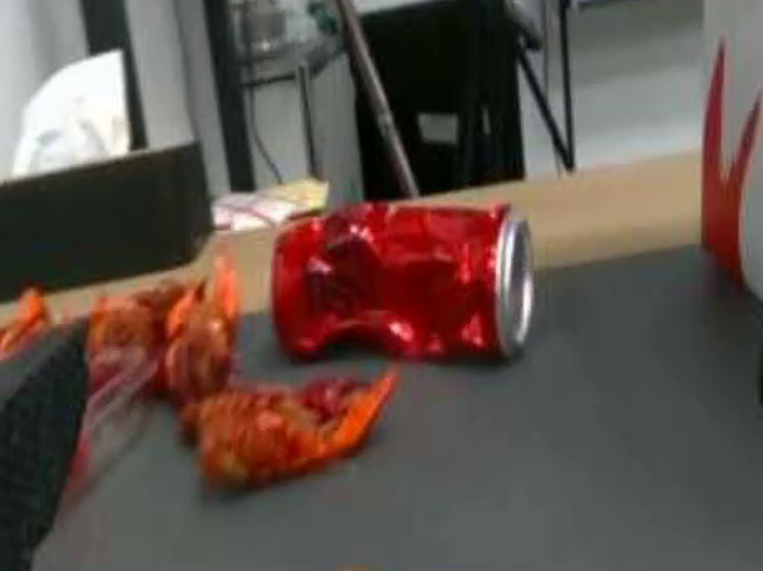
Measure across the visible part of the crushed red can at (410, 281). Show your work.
Actual size ≈ 14.4 cm
Edge pixels: (272, 281), (531, 281)
Size in pixels = 531 - 272 = 259 px
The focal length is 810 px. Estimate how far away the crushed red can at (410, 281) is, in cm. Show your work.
Distance from the camera = focal length · actual size / size in pixels = 810 · 14.4 / 259 = 45.0 cm
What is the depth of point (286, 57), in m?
1.918
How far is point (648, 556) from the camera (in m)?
0.258
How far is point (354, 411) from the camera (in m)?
0.366
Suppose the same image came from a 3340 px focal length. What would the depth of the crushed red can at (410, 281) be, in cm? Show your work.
Distance from the camera = focal length · actual size / size in pixels = 3340 · 14.4 / 259 = 185.7 cm
